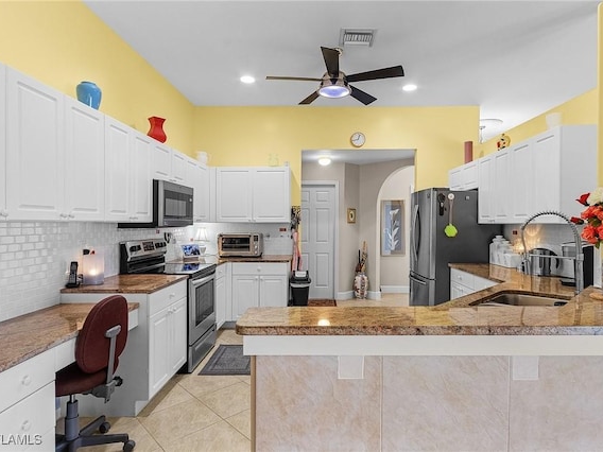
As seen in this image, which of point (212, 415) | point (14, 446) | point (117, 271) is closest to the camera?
point (14, 446)

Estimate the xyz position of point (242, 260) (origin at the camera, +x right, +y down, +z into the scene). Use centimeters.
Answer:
(-76, 44, 467)

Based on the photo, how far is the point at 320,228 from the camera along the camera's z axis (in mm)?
6600

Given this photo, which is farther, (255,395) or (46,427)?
(46,427)

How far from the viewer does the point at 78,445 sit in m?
2.09

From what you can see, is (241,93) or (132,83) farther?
(241,93)

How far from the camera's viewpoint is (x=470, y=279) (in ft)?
11.7

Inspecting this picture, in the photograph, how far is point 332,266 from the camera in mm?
6581

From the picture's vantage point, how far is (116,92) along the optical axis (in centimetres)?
328

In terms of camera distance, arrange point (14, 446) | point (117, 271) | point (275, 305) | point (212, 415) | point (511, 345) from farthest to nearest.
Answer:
point (275, 305) > point (117, 271) > point (212, 415) > point (14, 446) > point (511, 345)

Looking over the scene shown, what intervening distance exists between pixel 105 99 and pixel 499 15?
10.8ft

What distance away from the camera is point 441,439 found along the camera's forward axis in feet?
4.20

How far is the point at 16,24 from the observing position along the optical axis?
2205 millimetres

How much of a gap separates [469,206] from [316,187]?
2955 mm

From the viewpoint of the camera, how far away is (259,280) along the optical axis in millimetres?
4647

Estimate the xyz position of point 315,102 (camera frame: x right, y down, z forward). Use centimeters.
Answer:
(20, -168, 492)

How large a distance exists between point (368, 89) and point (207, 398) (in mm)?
3698

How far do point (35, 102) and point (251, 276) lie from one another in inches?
122

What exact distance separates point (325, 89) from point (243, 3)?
93cm

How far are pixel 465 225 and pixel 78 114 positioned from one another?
12.8 feet

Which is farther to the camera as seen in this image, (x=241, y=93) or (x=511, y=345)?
(x=241, y=93)

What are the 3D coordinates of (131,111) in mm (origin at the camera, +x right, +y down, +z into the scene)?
(-1643, -1102, 3528)

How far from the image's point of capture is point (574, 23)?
2.93m
